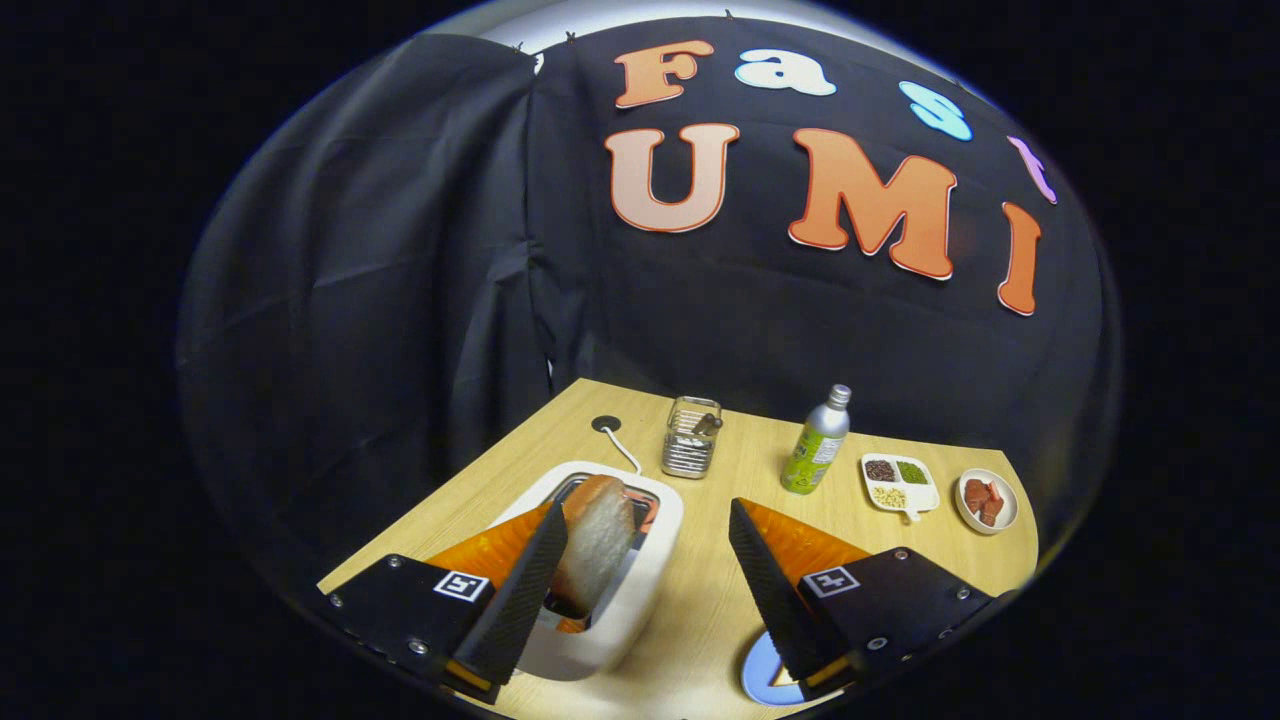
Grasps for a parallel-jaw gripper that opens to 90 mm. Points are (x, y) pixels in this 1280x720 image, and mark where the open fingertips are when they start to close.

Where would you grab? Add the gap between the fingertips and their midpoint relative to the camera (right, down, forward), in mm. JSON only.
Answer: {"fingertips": [[661, 426], [720, 439]], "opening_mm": 88, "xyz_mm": [60, 96, 453]}

